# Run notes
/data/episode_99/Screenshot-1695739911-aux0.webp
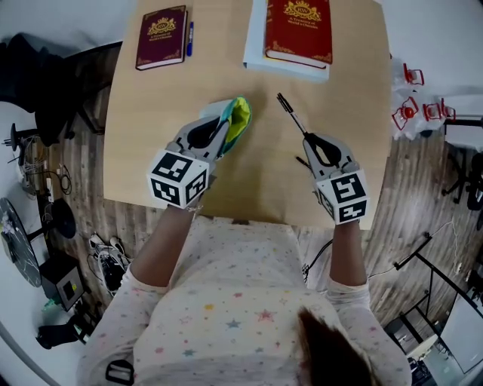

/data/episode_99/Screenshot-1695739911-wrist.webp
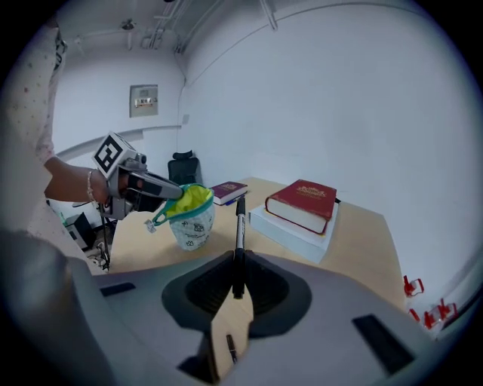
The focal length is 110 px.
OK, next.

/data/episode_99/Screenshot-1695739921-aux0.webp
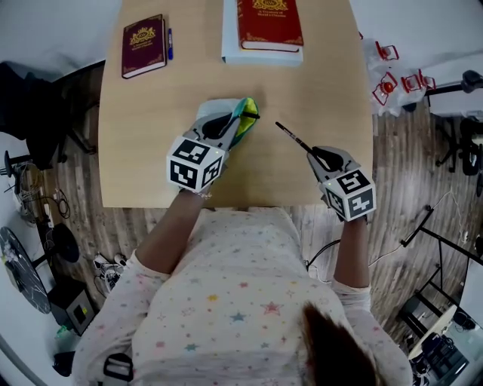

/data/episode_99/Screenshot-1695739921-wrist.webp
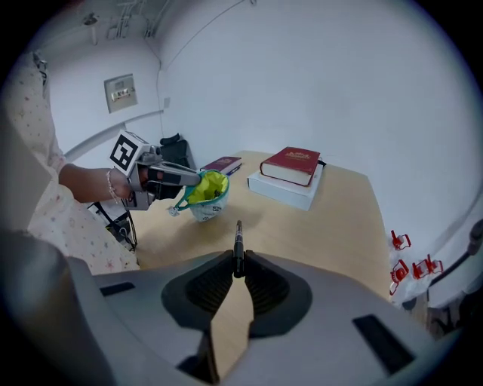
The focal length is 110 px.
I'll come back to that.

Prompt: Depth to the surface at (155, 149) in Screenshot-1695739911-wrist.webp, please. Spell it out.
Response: Sixty-one inches.

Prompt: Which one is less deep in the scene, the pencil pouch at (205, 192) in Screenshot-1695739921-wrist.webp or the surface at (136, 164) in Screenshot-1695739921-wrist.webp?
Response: The surface at (136, 164) in Screenshot-1695739921-wrist.webp.

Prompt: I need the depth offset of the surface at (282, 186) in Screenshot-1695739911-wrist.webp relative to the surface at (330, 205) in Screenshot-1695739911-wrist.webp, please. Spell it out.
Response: Twenty inches.

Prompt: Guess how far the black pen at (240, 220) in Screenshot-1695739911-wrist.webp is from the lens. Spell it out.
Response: Five inches.

